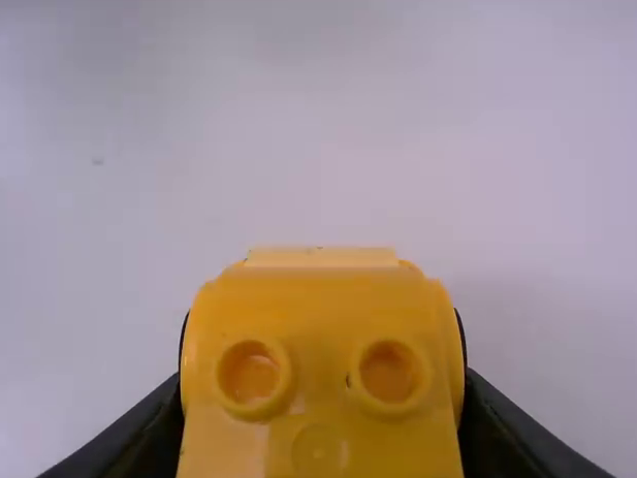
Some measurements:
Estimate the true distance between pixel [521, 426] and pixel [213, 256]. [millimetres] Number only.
115
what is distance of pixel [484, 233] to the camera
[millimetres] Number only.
144
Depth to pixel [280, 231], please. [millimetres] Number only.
151
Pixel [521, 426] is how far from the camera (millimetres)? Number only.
63
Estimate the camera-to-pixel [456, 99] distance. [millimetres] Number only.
169
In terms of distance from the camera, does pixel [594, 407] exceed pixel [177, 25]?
no
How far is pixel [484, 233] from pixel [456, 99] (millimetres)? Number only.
62
